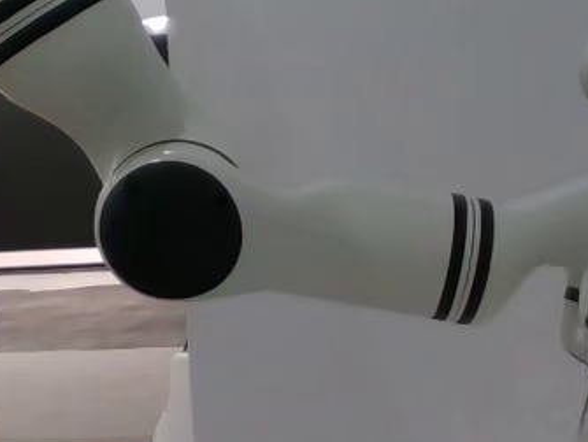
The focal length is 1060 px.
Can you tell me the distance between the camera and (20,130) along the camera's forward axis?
522.8cm

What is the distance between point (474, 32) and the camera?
717 mm

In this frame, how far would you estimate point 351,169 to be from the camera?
748 mm

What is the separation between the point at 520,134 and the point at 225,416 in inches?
11.72

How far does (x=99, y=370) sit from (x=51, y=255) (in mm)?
1485

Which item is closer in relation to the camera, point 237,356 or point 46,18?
point 46,18

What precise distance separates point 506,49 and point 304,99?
0.145 meters

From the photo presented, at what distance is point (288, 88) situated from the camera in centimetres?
75.5

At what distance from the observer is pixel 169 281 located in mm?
431

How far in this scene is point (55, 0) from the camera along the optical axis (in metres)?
0.425

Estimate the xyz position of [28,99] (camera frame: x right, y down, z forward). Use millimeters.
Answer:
(-109, -50, 442)

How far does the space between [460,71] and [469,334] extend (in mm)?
183

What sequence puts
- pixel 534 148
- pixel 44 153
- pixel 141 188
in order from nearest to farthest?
pixel 141 188 < pixel 534 148 < pixel 44 153

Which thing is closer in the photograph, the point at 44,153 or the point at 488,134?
the point at 488,134

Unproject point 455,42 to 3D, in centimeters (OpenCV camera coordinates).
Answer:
(11.1, -12.2, 72.1)

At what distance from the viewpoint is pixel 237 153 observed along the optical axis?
768 millimetres

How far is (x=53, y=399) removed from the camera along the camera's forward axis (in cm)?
375.5

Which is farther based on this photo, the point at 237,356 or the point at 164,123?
the point at 237,356

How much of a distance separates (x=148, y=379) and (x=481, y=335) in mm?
3165

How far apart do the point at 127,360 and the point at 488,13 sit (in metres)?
3.365

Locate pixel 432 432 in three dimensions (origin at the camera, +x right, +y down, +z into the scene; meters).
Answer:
(0.098, 0.149, 0.754)

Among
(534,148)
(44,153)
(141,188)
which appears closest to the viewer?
(141,188)

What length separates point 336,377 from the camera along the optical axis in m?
0.767
